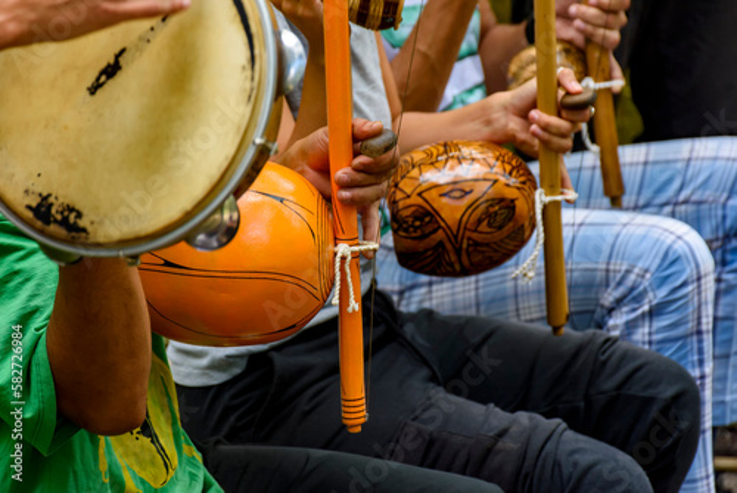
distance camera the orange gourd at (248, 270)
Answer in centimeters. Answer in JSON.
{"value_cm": 116.4}
